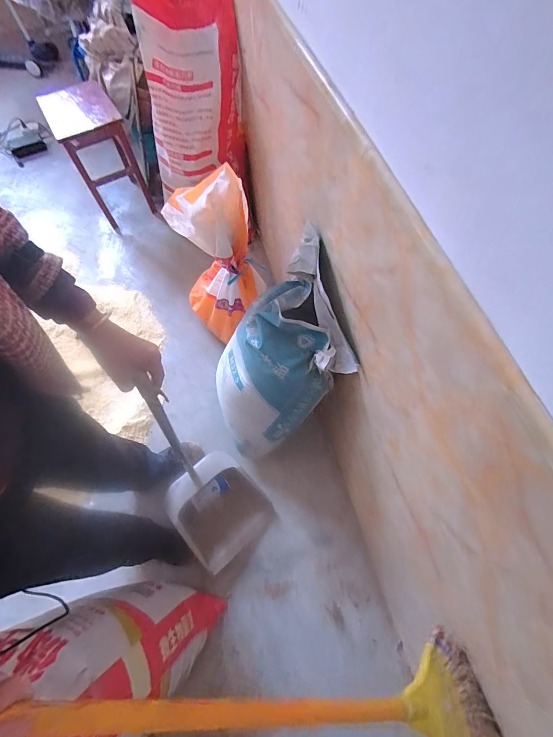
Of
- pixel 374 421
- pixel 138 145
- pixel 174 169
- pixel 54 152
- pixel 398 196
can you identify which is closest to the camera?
pixel 398 196

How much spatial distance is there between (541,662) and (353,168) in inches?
27.80

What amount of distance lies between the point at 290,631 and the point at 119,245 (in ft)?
5.538

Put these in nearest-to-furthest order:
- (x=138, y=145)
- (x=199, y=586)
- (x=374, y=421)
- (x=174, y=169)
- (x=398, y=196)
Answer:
(x=398, y=196) < (x=374, y=421) < (x=199, y=586) < (x=174, y=169) < (x=138, y=145)

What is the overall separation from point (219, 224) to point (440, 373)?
663 mm

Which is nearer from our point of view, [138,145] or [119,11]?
[119,11]

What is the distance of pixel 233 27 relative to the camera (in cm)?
100.6

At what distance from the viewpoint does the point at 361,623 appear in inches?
40.59

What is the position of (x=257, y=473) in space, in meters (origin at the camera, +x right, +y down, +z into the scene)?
(-0.064, 0.366, 1.214)

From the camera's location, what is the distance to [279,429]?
3.483ft

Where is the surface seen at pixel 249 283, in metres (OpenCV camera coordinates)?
(-0.093, -0.287, 1.185)

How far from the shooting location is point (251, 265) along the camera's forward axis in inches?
44.27

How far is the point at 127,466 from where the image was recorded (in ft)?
3.556

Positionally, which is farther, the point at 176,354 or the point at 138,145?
the point at 138,145

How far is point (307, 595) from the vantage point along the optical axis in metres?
1.103

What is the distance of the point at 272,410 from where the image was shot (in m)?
0.990

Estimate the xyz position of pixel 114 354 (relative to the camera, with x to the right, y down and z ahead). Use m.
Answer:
(-0.226, -0.020, 0.487)

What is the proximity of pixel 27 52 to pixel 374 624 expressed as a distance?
3134 mm

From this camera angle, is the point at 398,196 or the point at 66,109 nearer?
the point at 398,196

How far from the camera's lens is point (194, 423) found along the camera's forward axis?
1309 millimetres

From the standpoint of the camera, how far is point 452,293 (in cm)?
39.3

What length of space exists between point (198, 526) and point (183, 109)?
133.9 cm

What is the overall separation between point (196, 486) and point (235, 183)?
0.865m
